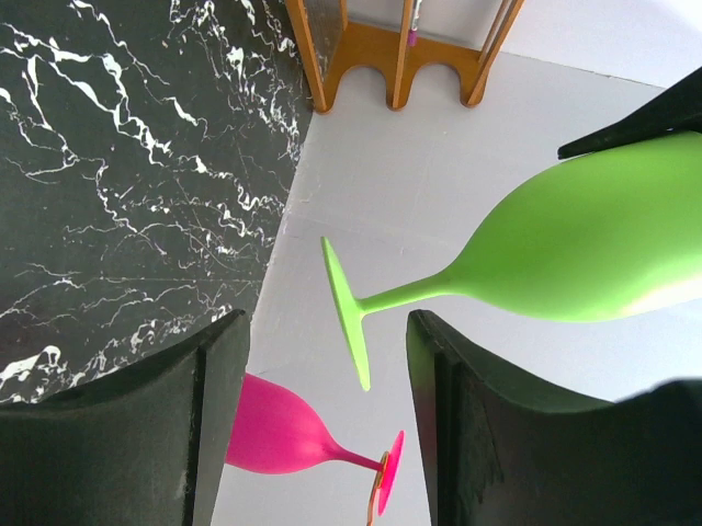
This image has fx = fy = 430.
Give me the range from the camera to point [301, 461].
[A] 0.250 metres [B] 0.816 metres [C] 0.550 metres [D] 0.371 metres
D
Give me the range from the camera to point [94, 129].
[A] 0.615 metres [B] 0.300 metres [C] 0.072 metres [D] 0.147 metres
B
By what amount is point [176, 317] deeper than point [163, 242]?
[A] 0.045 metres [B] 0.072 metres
B
